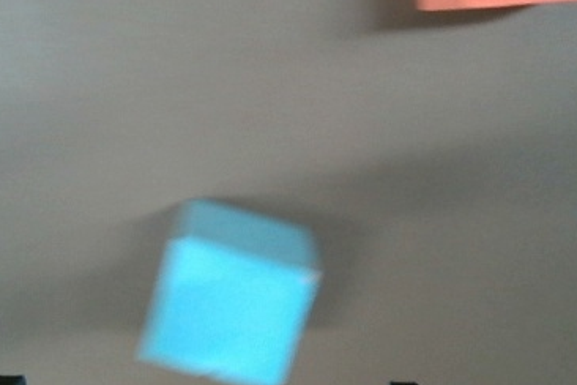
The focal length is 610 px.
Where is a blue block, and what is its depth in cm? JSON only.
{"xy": [238, 269], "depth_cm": 26.3}
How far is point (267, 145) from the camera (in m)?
0.31
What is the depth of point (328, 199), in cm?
31.6
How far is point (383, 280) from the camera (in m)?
0.33
